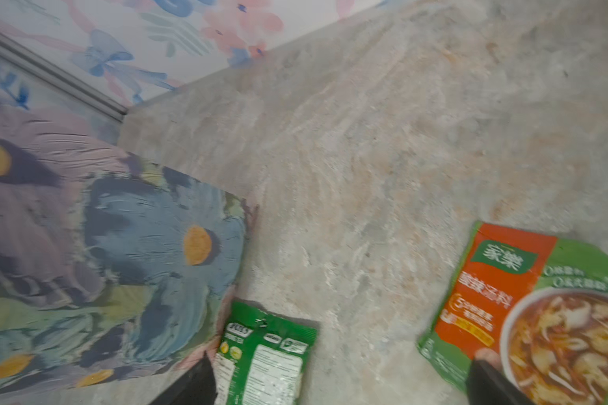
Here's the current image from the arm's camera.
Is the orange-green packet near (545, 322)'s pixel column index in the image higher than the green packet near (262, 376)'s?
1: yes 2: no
1
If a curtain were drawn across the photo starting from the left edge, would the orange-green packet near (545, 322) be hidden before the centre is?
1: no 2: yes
1
